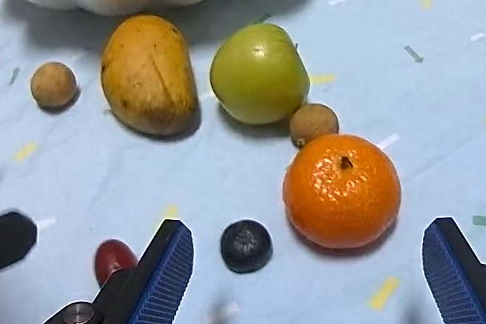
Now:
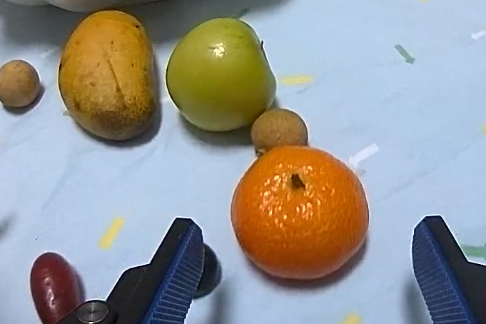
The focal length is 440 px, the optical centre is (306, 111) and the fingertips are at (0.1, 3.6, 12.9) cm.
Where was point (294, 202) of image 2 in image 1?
[344, 180]
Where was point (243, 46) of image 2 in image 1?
[284, 48]
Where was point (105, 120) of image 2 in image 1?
[153, 117]
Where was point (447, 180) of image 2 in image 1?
[459, 163]
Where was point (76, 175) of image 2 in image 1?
[123, 170]
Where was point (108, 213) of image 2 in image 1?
[160, 203]
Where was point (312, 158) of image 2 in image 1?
[355, 144]
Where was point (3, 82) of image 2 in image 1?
[41, 84]
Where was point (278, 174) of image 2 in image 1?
[328, 157]
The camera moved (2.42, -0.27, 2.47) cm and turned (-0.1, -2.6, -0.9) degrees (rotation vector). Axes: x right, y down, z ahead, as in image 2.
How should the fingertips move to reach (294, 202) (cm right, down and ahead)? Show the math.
Match in image 1: (344, 180)
Lens distortion: small
Corrected for the turn = (344, 180) rotated by (0.1, 2.6, 0.9) degrees = (363, 180)
Disparity in x = 363 - 294 = 69 px
Pixels from centre = 363 - 306 = 57 px
Depth = (focal length * move right - pixels from centre * move ahead) / disparity = (440 * 2.42 - 57 * 2.47) / 69 = (1064.8 - 140.79) / 69 = 924.01 / 69 = 13.4 cm
Right of the camera = (x - centre x) * depth / focal length = (294 - 306) * 13.4 / 440 = -0.4 cm
Down from the camera = (y - centre y) * depth / focal length = (202 - 111) * 13.4 / 440 = 2.8 cm
From the fingertips = (right, down, depth) - fingertips = (-0.4, 2.8, 13.4) - (0.1, 3.6, 12.9) = (-0.5, -0.8, 0.5) cm
Between the fingers? maybe
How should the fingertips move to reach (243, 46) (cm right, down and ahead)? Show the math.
Match in image 1: (284, 48)
Lens distortion: small
Corrected for the turn = (284, 48) rotated by (0.1, 2.6, 0.9) degrees = (305, 47)
Disparity in x = 305 - 243 = 62 px
Pixels from centre = 305 - 306 = -1 px
Depth = (focal length * move right - pixels from centre * move ahead) / disparity = (440 * 2.42 - (-1) * 2.47) / 62 = (1064.8 - (-2.47)) / 62 = 1067.27 / 62 = 17.2 cm
Right of the camera = (x - centre x) * depth / focal length = (243 - 306) * 17.2 / 440 = -2.5 cm
Down from the camera = (y - centre y) * depth / focal length = (46 - 111) * 17.2 / 440 = -2.5 cm
From the fingertips = (right, down, depth) - fingertips = (-2.5, -2.5, 17.2) - (0.1, 3.6, 12.9) = (-2.6, -6.1, 4.3) cm
Between the fingers? no
